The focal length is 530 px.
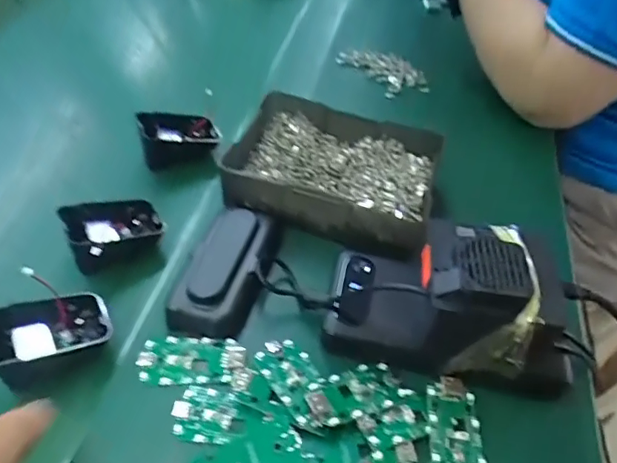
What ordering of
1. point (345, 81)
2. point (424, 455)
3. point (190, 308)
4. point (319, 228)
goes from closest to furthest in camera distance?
point (424, 455), point (190, 308), point (319, 228), point (345, 81)

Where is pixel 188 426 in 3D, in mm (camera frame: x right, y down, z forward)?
(-69, 112, 303)

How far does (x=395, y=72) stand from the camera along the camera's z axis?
0.586m

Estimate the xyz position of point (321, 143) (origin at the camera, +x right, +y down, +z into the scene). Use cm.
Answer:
(1.1, -7.7, 46.1)

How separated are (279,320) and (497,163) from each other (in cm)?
37.3

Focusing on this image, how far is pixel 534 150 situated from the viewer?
57.0 cm

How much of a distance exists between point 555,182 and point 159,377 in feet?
1.601

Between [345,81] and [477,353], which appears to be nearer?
[477,353]

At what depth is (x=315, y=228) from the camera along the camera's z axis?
15.90 inches

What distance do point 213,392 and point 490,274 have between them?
0.577ft

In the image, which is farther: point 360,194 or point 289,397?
point 360,194

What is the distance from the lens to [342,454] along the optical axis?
0.297 metres

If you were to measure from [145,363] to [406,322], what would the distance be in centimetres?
16.2

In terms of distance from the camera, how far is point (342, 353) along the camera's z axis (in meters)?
0.342

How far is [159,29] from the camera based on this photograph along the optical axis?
1492mm

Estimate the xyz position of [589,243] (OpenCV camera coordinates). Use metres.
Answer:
(0.312, 0.013, 0.586)

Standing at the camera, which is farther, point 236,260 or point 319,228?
point 319,228

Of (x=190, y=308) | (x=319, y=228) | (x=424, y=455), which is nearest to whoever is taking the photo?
(x=424, y=455)

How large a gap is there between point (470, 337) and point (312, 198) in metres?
0.148

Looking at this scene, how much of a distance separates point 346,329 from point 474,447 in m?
0.099

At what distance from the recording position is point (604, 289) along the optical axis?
623 millimetres

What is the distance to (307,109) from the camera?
46.1 cm

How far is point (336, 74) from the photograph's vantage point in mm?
620
